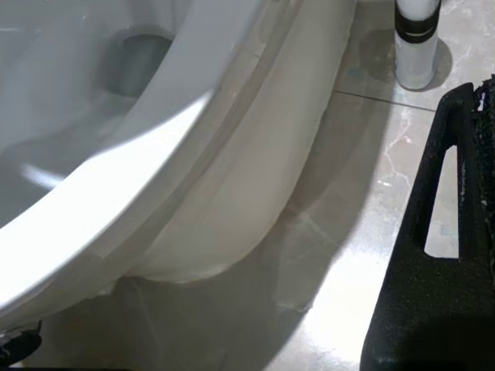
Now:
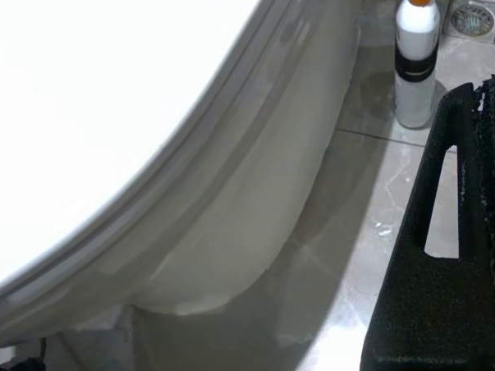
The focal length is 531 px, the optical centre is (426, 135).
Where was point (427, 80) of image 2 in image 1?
[428, 41]
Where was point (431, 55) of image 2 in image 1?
[433, 15]
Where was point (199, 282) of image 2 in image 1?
[195, 253]
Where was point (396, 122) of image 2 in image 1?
[397, 84]
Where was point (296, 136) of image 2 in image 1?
[292, 101]
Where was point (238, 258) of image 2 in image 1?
[234, 229]
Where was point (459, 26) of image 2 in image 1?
out of view
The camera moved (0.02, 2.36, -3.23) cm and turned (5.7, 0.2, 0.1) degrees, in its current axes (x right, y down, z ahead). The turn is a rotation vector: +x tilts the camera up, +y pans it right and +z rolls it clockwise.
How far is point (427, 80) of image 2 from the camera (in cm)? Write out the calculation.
Same point in image 1: (428, 41)
Lens distortion: small
Without the rotation = (428, 41) rotated by (-5.7, -0.2, -0.1) degrees = (426, 95)
Shift in y = 95 - 80 = 15 px
Pixels from centre = 95 - 135 = -40 px
Depth = (focal length × move down - pixels from centre × move ahead) / shift = (531 × 2.36 - (-40) × (-3.23)) / 15 = (1253.16 - 129.2) / 15 = 1123.96 / 15 = 74.9 cm
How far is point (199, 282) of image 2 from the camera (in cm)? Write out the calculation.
Same point in image 1: (195, 253)
Lens distortion: small
Without the rotation = (195, 253) rotated by (-5.7, -0.2, -0.1) degrees = (187, 311)
Shift in y = 311 - 282 = 29 px
Pixels from centre = 311 - 135 = 176 px
Depth = (focal length × move down - pixels from centre × move ahead) / shift = (531 × 2.36 - 176 × (-3.23)) / 29 = (1253.16 - (-568.48)) / 29 = 1821.64 / 29 = 62.8 cm
